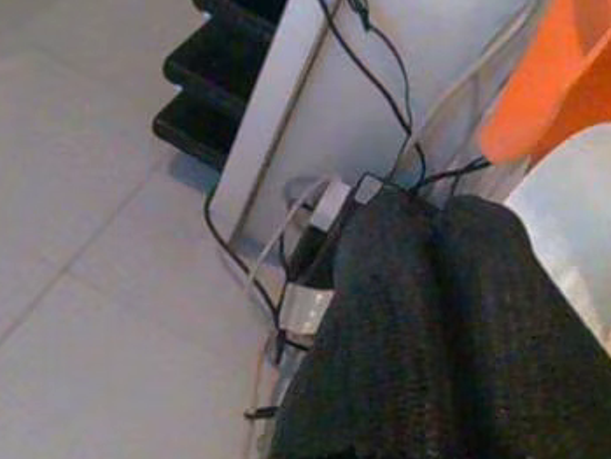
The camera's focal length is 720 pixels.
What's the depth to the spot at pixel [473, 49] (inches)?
Around 22.4 inches.
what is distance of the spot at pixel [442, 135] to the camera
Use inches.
Around 24.6 inches.
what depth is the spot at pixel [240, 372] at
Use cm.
Around 71.9 centimetres.
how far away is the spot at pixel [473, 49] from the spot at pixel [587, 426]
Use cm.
Around 54.9 centimetres.
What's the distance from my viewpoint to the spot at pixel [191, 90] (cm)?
Around 75.0 centimetres.
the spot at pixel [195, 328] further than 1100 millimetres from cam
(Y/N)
N.
